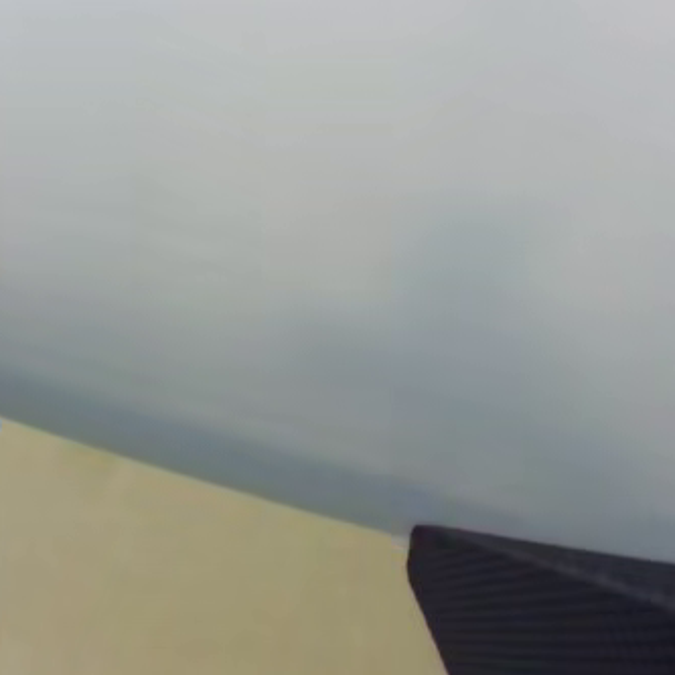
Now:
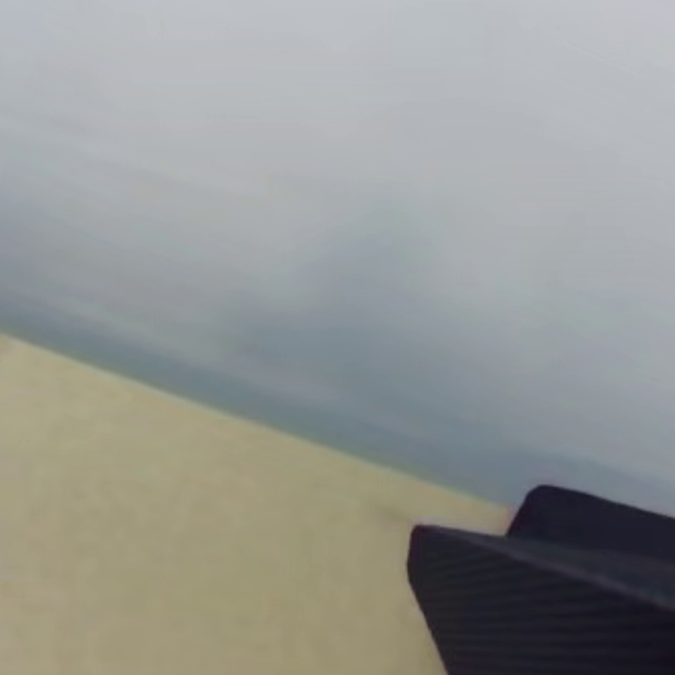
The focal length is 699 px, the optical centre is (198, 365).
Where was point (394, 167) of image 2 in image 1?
[491, 250]
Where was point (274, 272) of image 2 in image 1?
[372, 364]
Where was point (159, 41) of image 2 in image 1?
[233, 131]
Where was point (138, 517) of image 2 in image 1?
[248, 646]
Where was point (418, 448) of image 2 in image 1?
[525, 527]
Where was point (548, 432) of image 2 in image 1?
[656, 503]
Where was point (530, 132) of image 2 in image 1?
[630, 203]
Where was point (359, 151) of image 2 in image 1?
[454, 235]
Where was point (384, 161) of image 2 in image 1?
[480, 244]
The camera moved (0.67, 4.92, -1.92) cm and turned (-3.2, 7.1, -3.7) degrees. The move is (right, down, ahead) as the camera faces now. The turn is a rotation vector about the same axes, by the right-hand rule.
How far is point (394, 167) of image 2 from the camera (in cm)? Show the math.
Same point in image 1: (491, 250)
Lens distortion: too large to triangulate
Depth by eye: about 45.6 cm
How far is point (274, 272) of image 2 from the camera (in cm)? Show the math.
Same point in image 1: (372, 364)
Lens distortion: small
Without the rotation = (372, 364) rotated by (3.2, -7.1, 3.7) degrees = (283, 334)
Disparity in y = 334 - 272 = 62 px
Pixels from centre = 334 - 365 = -31 px
Depth = (focal length * move down - pixels from centre * move ahead) / disparity = (699 * 4.92 - (-31) * (-1.92)) / 62 = (3439.08 - 59.52) / 62 = 3379.56 / 62 = 54.5 cm
